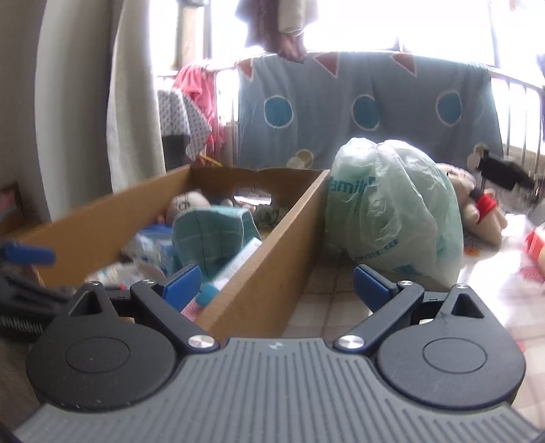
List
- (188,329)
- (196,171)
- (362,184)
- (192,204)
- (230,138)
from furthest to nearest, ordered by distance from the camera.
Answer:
1. (230,138)
2. (196,171)
3. (192,204)
4. (362,184)
5. (188,329)

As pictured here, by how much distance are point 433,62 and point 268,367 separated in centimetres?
166.0

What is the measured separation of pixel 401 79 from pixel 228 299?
1549 millimetres

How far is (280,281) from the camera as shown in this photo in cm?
22.2

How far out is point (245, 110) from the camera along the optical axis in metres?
1.690

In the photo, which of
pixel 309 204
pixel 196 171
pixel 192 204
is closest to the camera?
pixel 309 204

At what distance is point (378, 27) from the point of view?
1.292 metres

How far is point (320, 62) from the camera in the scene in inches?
54.58

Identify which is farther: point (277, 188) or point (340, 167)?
point (277, 188)

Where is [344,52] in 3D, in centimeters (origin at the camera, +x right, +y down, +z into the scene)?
(43.9, -97.0, 130.3)

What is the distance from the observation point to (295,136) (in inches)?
63.30

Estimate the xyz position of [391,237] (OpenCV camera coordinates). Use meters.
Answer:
(0.143, 0.031, 0.286)

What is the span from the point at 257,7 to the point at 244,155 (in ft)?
3.444

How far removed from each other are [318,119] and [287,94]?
265mm

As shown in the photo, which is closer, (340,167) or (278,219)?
(340,167)

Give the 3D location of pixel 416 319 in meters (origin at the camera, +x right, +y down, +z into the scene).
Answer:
(0.055, 0.042, 0.081)

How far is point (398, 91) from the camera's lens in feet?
4.067

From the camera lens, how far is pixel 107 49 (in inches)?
24.53

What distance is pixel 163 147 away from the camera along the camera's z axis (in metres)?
1.167

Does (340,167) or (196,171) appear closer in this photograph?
(340,167)

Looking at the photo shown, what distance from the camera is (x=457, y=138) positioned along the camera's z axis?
114.8 cm

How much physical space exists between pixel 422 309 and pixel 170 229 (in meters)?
0.367

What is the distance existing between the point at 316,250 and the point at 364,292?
233mm
